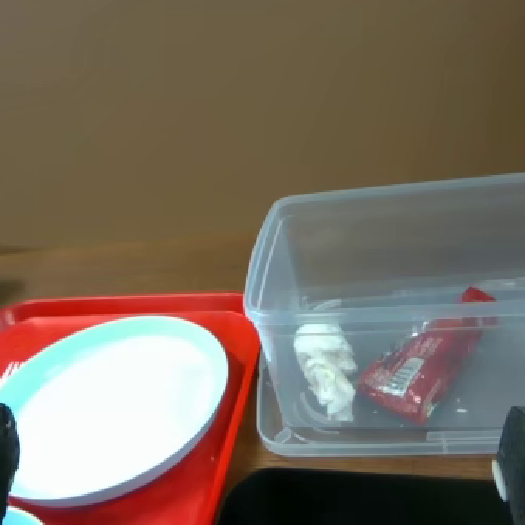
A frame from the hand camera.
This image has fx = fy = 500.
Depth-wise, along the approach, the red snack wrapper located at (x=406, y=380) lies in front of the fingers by 15.8 centimetres.
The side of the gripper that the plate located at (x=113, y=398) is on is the left.
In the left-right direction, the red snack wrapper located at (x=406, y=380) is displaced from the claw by 8.3 centimetres to the right.
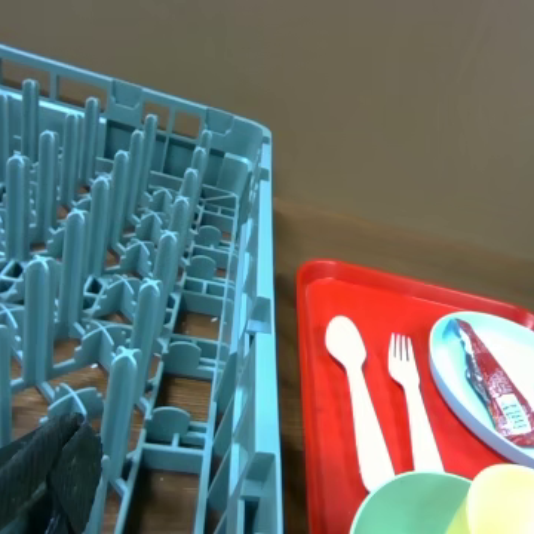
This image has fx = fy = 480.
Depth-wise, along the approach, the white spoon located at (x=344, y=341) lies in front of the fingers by 25.2 centimetres.
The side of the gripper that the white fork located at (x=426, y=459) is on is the right.
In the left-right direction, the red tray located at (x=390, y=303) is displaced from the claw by 6.0 centimetres to the right.
